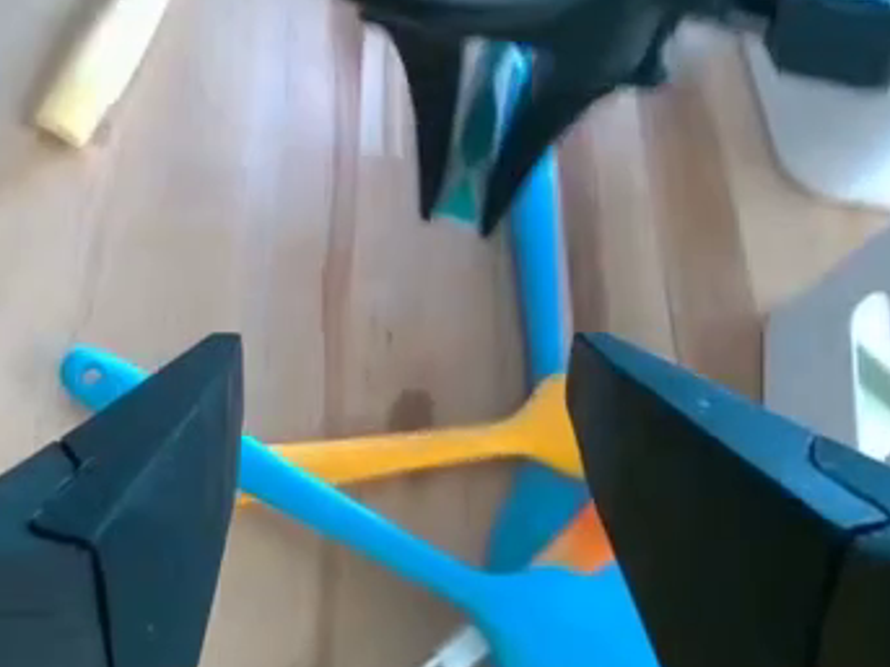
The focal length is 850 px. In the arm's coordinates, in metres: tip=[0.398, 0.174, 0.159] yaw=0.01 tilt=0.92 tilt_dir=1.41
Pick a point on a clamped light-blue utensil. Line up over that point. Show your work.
Clamped light-blue utensil: pixel (559, 621)
Spot straight below the gripper: (251, 561)
Error right in the picture ≈ 0.085 m
Error up in the picture ≈ -0.017 m
Picture right, in the arm's axes = (cos(yaw), sin(yaw)) = (cos(0.01), sin(0.01)) = (1.000, 0.010)
Picture up, in the arm's axes = (-sin(yaw), cos(yaw)) = (-0.010, 1.000)
Move = error right × picture right + error up × picture up = 0.085 × (1.000, 0.010) + (-0.017) × (-0.010, 1.000) = (0.085, -0.016) m
Goal = tip + move = (0.398, 0.174) + (0.085, -0.016) = (0.483, 0.158) m
Length of the move = √(0.085² + (-0.016)²) = 0.086 m
Already lined up (within 0.02 m)? 0.086 ≥ 0.02, so no
